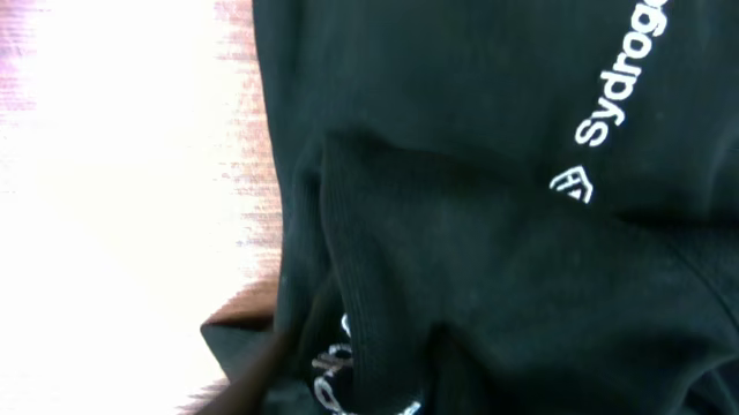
the spot at pixel (170,167) to the black shirt seen at (485,231) straight line: 10.8 cm
Euclidean distance the spot at pixel (531,48) to the spot at pixel (71,24): 14.1 cm
depth at the spot at pixel (485,148): 12.7 cm
point-to-point distance the spot at pixel (40,194)–the spot at pixel (30,334): 6.0 cm
the black shirt seen at (485,231) camera depth: 12.3 cm
further back: the spot at pixel (71,24) or the spot at pixel (30,334): The spot at pixel (30,334)
